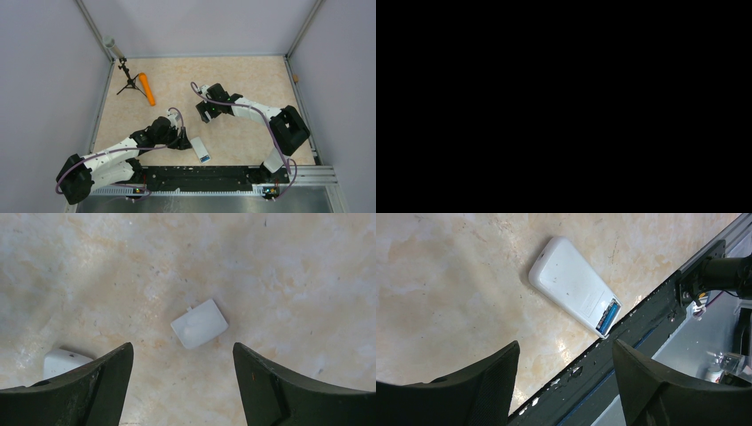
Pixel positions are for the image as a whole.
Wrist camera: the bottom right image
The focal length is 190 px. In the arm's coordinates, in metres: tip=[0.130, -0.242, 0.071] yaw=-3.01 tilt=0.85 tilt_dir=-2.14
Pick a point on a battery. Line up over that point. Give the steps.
Battery: at (608, 317)
Going straight down, the gripper lands at: (531, 325)
Offset right in the picture ≈ 0.101 m
Offset up in the picture ≈ -0.003 m
Picture right, in the arm's axes = (cos(yaw), sin(yaw)) = (cos(-3.01), sin(-3.01)) = (-0.991, -0.131)
Picture up, in the arm's axes = (-sin(yaw), cos(yaw)) = (0.131, -0.991)
Move = offset right * picture right + offset up * picture up = 0.101 * (-0.991, -0.131) + (-0.003) * (0.131, -0.991) = (-0.100, -0.010) m
Target = tip + move = (0.130, -0.242) + (-0.100, -0.010) = (0.030, -0.252) m
Distance to move = sqrt((-0.100)^2 + (-0.010)^2) = 0.100 m
Lined up before the move (within 0.02 m)? 0.100 >= 0.02, so no
